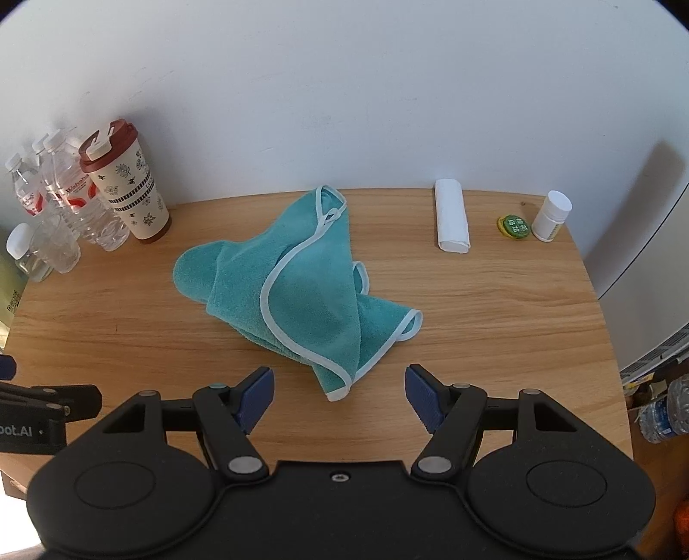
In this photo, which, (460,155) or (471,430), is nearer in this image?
(471,430)

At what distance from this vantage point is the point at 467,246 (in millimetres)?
363

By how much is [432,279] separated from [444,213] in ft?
0.317

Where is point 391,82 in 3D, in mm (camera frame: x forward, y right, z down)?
(302, 64, -242)

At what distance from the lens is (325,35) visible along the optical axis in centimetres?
25.3

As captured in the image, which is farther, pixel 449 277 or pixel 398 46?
pixel 449 277

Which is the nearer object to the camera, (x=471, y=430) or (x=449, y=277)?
(x=471, y=430)

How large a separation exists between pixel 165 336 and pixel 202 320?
53 millimetres

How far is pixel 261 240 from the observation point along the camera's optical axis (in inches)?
12.26

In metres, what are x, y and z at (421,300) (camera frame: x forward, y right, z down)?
(0.345, 0.096, 0.006)

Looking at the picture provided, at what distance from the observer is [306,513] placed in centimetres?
4.4

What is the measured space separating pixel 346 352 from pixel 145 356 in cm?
24.9

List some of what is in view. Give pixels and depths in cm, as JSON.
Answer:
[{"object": "towel", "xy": [297, 284], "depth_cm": 28.2}]

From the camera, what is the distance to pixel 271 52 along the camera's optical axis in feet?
0.879

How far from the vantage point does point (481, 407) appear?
0.079 m

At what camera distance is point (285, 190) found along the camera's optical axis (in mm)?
446

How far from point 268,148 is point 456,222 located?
0.856ft

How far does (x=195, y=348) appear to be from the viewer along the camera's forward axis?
331mm
